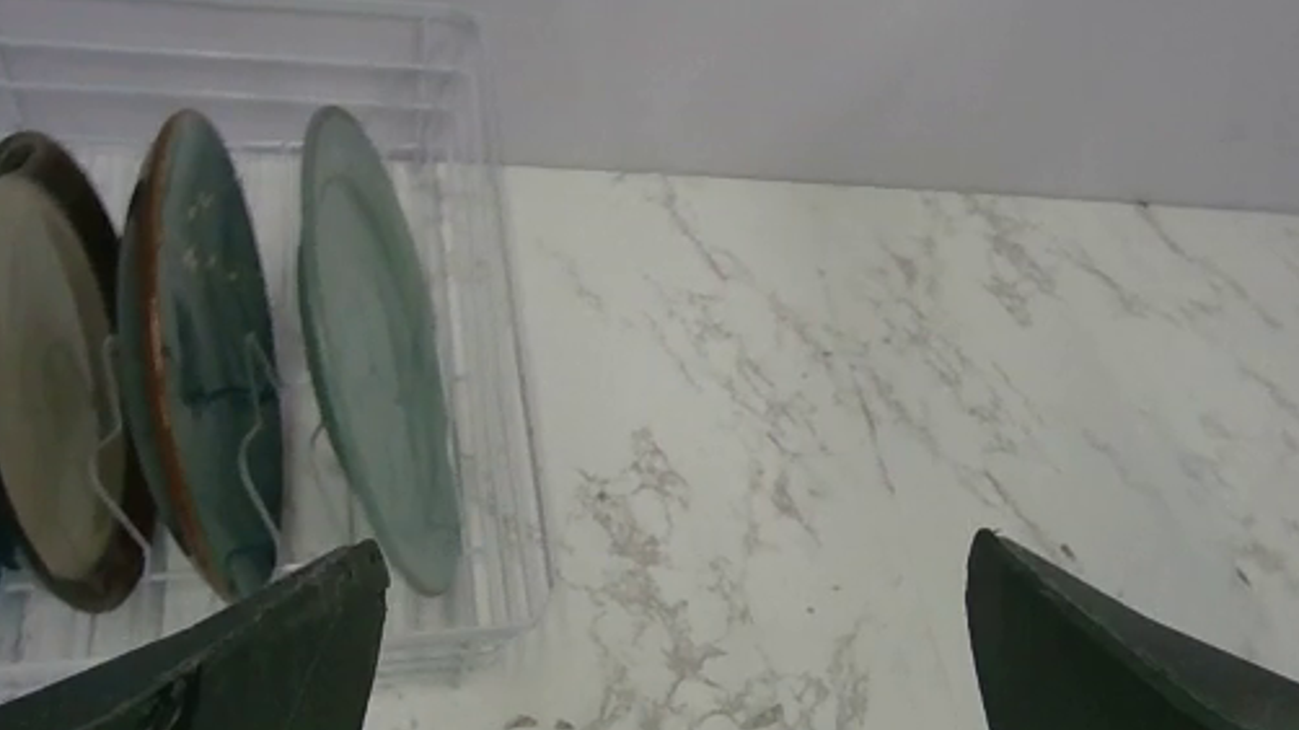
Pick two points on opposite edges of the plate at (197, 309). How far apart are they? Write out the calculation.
Real span ≈ 18.9 cm
Edges: (173, 113), (220, 595)
Span in pixels = √((220 - 173)² + (595 - 113)²) = 484 px
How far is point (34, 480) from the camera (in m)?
0.38
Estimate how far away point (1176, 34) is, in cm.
70.9
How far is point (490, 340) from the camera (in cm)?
62.6
